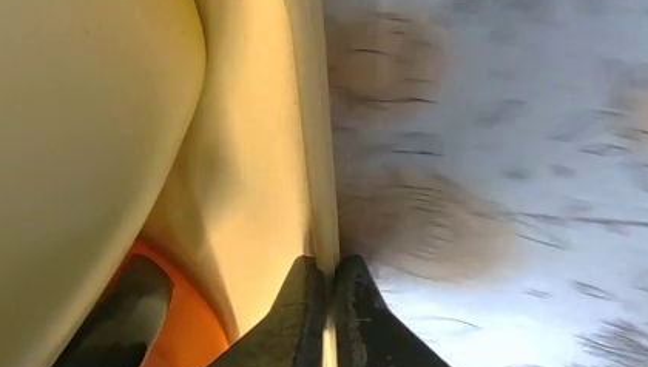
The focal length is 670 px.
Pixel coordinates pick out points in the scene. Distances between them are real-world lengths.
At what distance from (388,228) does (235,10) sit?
0.053 m

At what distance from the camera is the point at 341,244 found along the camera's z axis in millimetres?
147

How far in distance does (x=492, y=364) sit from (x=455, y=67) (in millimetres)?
79

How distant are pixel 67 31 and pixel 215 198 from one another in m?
0.066

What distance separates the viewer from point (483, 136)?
4.53 inches

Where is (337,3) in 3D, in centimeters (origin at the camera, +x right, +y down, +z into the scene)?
(0.2, -2.9, 11.0)

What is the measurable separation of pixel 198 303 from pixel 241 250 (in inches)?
0.82

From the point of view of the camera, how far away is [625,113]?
10.2 centimetres

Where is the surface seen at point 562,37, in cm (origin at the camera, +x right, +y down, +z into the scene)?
(3.5, -2.2, 9.8)

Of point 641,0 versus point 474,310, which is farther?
point 474,310

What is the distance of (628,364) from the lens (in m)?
0.137

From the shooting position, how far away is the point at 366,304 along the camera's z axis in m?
0.109

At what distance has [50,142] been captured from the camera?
3.74 inches

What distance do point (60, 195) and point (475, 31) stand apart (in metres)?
0.066

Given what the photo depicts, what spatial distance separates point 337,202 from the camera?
0.139m

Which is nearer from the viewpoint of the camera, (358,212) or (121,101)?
(121,101)

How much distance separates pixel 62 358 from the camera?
11.4 cm

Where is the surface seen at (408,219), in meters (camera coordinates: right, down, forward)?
(0.017, 0.007, 0.135)

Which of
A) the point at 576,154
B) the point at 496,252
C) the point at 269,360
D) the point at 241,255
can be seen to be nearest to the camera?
the point at 269,360

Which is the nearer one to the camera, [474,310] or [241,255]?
[474,310]

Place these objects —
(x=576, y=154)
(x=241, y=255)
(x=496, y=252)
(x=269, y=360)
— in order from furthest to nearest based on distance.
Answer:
(x=241, y=255), (x=496, y=252), (x=576, y=154), (x=269, y=360)

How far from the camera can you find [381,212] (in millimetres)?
136

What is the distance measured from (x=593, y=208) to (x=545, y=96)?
24 millimetres
